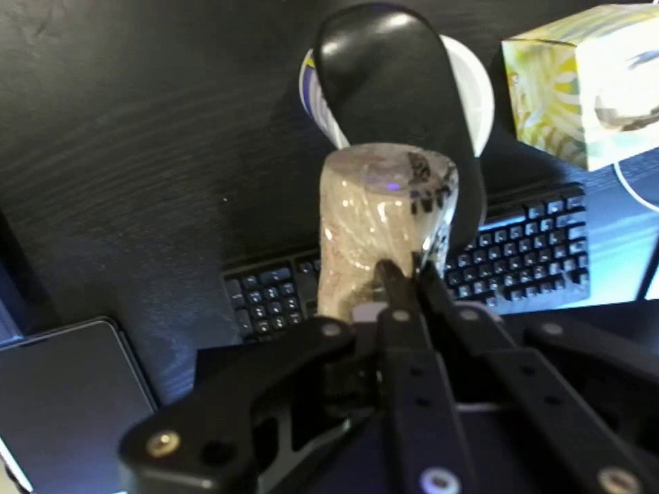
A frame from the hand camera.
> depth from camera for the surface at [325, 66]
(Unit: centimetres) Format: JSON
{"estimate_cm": 27.7}
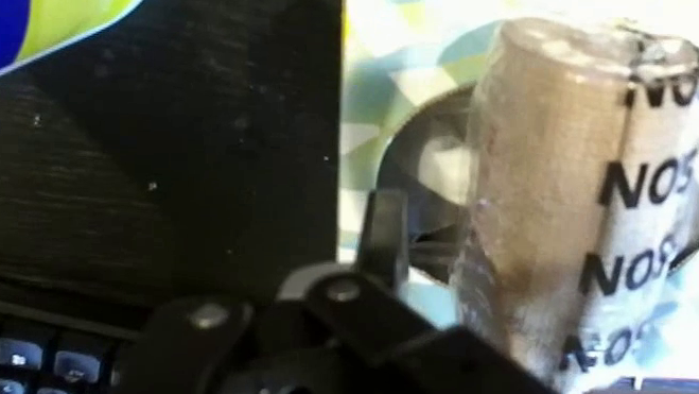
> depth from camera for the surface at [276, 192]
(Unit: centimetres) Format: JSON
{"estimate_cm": 34.6}
